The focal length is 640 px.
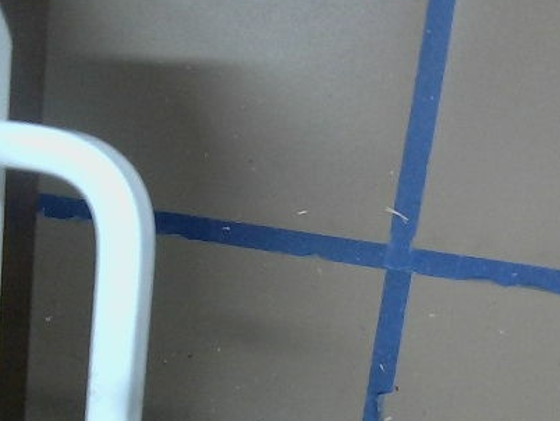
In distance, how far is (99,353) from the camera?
12.4 cm

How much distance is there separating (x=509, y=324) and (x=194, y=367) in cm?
12.7

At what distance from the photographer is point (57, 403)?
27.2 cm

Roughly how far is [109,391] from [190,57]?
166 mm

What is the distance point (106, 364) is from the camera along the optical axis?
12.3cm

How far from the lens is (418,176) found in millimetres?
251

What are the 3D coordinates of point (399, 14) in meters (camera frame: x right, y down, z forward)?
(0.045, -0.073, 0.249)

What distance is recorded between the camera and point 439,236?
0.252m

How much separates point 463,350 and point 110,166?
0.579 ft

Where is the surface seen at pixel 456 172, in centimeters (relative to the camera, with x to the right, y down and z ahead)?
(6.7, -1.4, 25.0)

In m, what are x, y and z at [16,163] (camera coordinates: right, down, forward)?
(-0.053, -0.009, 0.128)

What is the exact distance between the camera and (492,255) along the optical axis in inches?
9.85

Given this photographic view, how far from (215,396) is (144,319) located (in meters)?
0.148

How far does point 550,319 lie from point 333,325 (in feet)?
0.272

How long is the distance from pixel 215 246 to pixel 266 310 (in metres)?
0.034

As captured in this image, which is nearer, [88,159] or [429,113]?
[88,159]

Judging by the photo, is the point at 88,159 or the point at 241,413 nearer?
the point at 88,159

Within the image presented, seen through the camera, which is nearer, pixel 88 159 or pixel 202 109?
pixel 88 159

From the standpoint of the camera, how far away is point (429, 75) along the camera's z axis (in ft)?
0.817

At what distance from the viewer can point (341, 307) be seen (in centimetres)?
25.7

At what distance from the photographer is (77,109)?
0.264 m
